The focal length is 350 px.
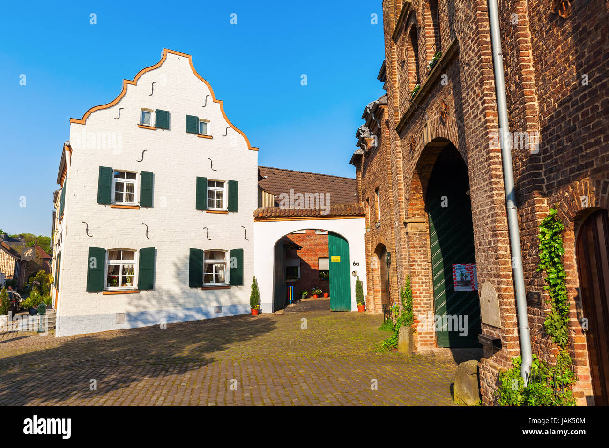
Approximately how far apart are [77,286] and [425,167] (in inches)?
443

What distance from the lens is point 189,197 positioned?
13773 mm

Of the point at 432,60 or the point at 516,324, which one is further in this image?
the point at 432,60

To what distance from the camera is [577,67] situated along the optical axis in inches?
124

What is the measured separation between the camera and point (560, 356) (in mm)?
3359

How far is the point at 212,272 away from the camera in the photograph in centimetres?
1427

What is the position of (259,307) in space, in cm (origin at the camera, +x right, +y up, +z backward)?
(-188, -352, -1473)

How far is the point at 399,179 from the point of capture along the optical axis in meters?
8.16

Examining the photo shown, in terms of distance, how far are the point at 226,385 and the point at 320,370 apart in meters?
1.71

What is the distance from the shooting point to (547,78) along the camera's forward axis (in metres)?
3.54

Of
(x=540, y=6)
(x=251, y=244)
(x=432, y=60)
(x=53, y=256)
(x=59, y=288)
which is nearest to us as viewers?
(x=540, y=6)

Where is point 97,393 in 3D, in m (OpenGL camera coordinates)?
(-3.28, -2.69, -5.55)

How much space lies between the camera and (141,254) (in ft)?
40.9

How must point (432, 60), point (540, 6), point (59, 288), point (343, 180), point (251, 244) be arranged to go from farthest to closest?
point (343, 180)
point (251, 244)
point (59, 288)
point (432, 60)
point (540, 6)

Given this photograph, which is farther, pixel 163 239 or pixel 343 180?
pixel 343 180

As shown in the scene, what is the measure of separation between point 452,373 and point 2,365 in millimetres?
9577

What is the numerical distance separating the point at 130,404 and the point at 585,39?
6.79 metres

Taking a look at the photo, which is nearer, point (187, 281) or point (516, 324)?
point (516, 324)

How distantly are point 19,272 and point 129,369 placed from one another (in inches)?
1621

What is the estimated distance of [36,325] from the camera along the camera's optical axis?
12695 millimetres

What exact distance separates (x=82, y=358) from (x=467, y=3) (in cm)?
1026

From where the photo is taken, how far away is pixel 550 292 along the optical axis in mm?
3434

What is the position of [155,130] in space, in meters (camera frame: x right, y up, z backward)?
(-5.69, 3.58, -13.36)
